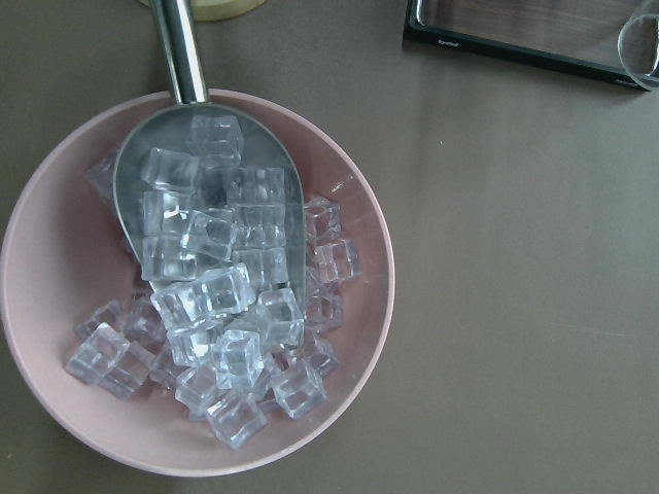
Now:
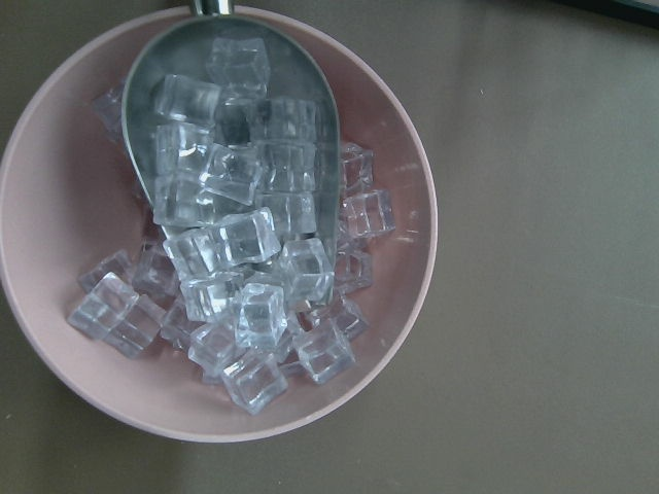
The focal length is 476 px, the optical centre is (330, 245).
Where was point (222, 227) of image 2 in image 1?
[203, 283]
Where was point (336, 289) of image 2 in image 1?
[309, 331]
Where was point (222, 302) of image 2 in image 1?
[205, 347]
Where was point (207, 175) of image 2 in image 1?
[189, 236]
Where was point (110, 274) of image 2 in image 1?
[103, 324]
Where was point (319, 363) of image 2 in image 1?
[294, 400]
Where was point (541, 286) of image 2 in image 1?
[503, 318]
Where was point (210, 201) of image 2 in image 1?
[192, 256]
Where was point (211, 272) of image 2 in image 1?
[194, 321]
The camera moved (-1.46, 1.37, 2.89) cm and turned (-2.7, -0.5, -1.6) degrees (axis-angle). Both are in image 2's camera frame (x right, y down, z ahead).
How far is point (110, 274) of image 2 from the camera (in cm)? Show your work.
In image 1: (103, 324)
Lens distortion: small
Corrected for the turn = (103, 324) rotated by (2.7, 0.5, 1.6) degrees = (108, 295)
Disparity in y = 295 - 274 = 21 px
Pixels from centre = 295 - 245 = 50 px
Depth = (focal length * move down - pixels from centre * move ahead) / disparity = (476 * 1.37 - 50 * 2.89) / 21 = (652.12 - 144.5) / 21 = 507.62 / 21 = 24.2 cm
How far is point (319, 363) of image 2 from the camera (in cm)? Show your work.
In image 1: (294, 400)
Lens distortion: small
Corrected for the turn = (294, 400) rotated by (2.7, 0.5, 1.6) degrees = (295, 374)
Disparity in x = 295 - 319 = -24 px
Pixels from centre = 295 - 330 = -35 px
Depth = (focal length * move right - pixels from centre * move ahead) / disparity = (476 * (-1.46) - (-35) * 2.89) / (-24) = (-694.96 - (-101.15)) / (-24) = -593.81 / (-24) = 24.7 cm
